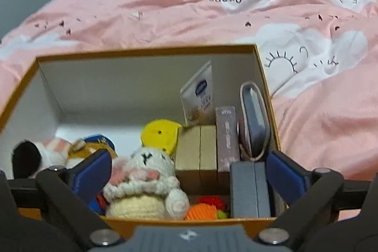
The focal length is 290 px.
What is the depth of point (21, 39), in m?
0.529
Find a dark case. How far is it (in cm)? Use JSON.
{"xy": [251, 191], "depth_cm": 23.6}
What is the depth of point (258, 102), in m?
0.282
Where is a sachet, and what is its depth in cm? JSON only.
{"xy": [199, 99], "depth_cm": 31.7}
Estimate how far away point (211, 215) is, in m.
0.260
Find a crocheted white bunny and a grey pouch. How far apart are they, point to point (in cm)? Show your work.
Crocheted white bunny: at (145, 180), depth ≈ 25.5 cm
Grey pouch: at (255, 119), depth ≈ 26.7 cm
Offset across the image ≈ 11.7 cm
Depth offset = 26.7 − 25.5 = 1.2 cm
Distance = √(offset across the image² + depth offset²) = √(11.7² + 1.2²) = 11.8 cm
